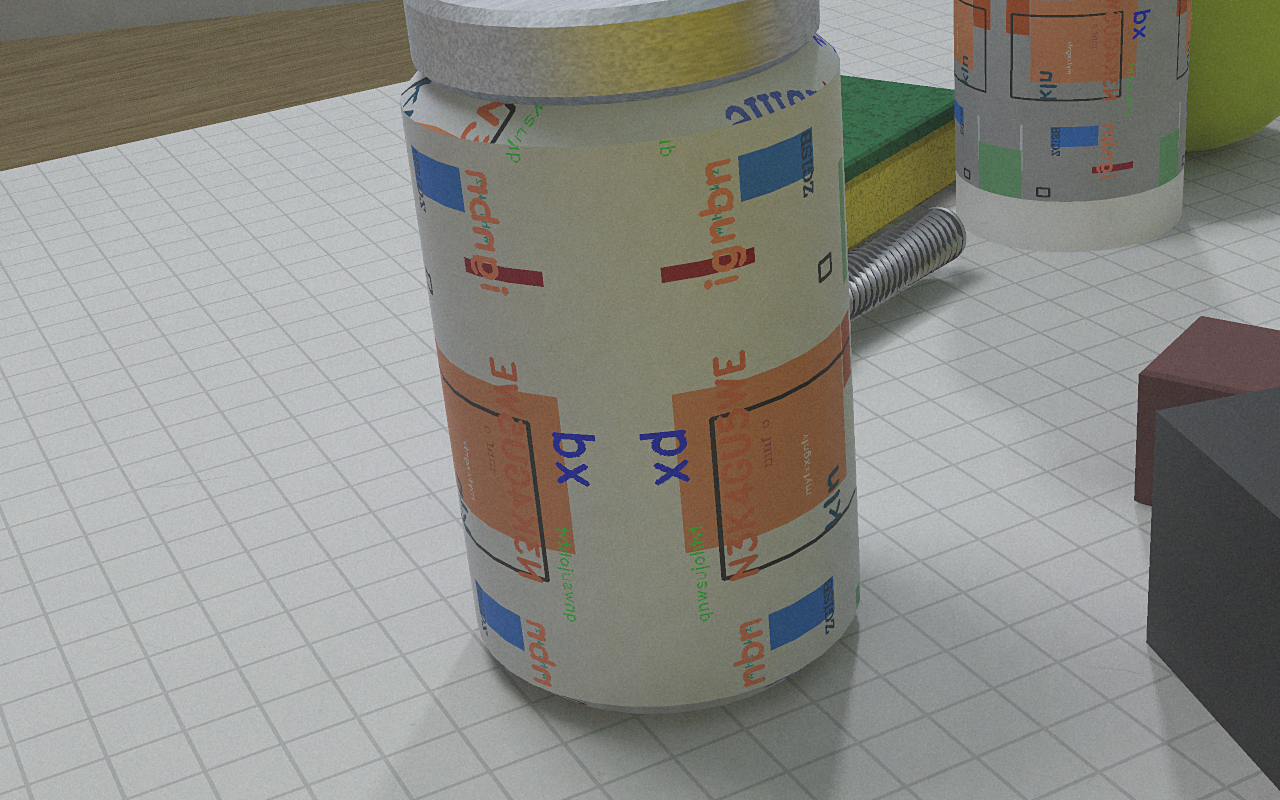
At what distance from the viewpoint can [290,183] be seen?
63.0 cm

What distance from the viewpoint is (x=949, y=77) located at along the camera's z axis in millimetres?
673

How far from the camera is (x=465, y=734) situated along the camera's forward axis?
0.340 metres

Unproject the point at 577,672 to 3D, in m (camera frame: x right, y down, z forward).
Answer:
(-0.011, 0.049, 0.333)

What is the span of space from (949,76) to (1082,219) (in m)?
0.175

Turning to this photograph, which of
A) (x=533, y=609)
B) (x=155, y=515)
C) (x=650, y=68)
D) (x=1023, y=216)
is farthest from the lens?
(x=1023, y=216)

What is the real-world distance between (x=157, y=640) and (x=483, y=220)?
0.132 m

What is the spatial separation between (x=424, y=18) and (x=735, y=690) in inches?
5.10

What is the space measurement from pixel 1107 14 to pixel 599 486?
24.6 cm

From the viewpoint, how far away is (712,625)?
0.326 meters

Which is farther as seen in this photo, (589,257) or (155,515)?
(155,515)

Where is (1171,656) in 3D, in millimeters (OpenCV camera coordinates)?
(97, 47, 338)

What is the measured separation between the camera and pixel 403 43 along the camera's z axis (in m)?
3.401

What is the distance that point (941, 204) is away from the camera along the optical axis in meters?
0.559

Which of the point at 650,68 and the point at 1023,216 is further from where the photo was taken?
the point at 1023,216

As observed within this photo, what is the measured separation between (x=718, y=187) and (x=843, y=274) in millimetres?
42

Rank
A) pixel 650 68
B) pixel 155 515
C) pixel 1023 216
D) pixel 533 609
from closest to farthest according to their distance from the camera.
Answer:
pixel 650 68
pixel 533 609
pixel 155 515
pixel 1023 216

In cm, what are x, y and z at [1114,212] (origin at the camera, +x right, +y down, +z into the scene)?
(13.1, -5.2, 51.3)

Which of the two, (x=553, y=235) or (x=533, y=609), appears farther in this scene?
(x=533, y=609)

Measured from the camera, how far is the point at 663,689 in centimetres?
33.0

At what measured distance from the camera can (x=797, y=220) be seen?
0.304m

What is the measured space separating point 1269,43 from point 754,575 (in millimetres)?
303

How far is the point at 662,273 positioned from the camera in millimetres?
295
